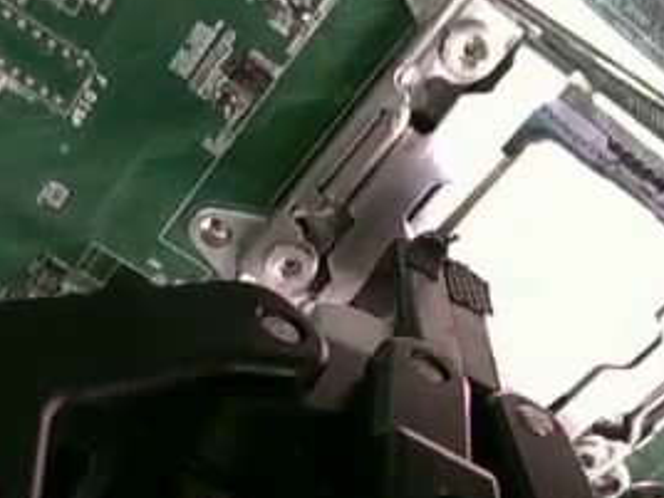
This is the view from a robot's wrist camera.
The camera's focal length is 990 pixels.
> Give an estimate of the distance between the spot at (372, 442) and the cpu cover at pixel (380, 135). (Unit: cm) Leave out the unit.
6.5
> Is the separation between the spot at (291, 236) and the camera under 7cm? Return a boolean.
false
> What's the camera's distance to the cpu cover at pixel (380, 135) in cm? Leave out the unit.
15.4
